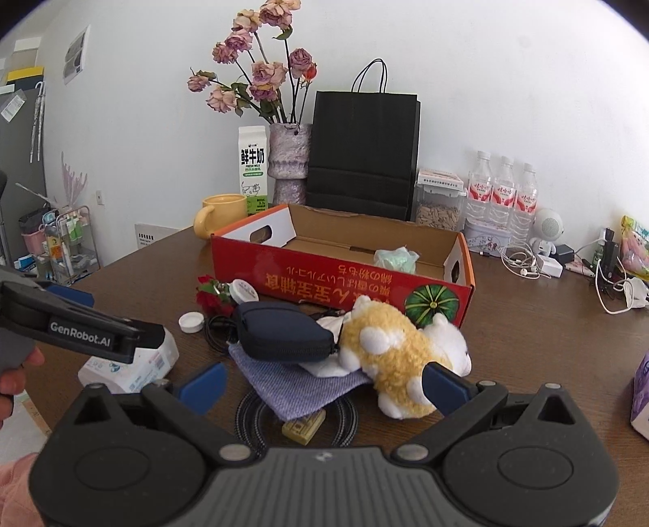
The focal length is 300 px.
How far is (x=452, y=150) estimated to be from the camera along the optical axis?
2.118 feet

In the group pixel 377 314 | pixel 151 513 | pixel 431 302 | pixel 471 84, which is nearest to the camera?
pixel 151 513

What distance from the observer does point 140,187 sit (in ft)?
3.692

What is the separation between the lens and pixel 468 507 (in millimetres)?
37

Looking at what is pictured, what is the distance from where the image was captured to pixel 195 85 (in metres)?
0.619

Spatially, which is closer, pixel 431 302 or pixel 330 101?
pixel 431 302

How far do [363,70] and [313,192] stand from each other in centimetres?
34.8

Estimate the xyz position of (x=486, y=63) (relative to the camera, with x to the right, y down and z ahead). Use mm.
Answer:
(400, -569, 503)

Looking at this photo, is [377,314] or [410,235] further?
[410,235]

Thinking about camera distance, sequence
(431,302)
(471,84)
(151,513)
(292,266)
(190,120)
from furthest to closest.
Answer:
(190,120)
(471,84)
(292,266)
(431,302)
(151,513)

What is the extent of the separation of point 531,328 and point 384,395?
28.1cm

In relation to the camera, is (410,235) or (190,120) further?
(190,120)

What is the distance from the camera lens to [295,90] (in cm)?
59.1

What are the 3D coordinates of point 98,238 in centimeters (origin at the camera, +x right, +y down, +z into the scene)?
(-139.1, -33.1, 144.8)

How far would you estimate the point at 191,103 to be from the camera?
0.858m

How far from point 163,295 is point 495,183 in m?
0.723

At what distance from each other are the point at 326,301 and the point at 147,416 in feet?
0.943

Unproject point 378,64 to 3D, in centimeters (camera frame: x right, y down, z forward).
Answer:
(13.7, -58.6, 60.3)

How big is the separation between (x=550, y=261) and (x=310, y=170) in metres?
0.613

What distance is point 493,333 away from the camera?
339 millimetres

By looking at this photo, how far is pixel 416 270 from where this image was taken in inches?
19.24

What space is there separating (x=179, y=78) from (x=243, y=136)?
0.568 m

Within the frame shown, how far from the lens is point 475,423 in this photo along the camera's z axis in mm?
65
